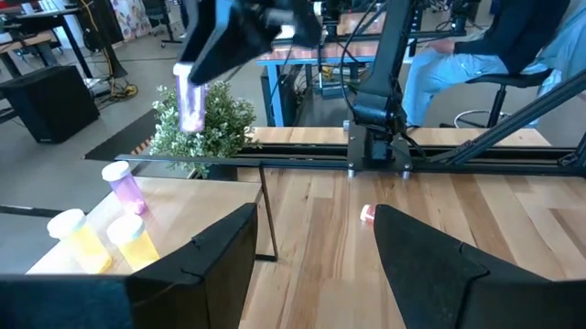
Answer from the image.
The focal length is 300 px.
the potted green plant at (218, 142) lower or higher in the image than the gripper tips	higher
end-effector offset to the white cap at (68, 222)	20.0 cm left, then 7.2 cm down, then 11.7 cm forward
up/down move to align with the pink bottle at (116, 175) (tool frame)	5.6 cm down
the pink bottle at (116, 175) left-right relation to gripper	left
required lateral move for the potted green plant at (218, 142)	left
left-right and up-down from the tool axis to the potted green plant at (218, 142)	13.8 cm left, then 7.3 cm down
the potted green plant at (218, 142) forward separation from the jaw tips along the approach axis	37.9 cm
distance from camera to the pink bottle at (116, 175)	30.4 cm
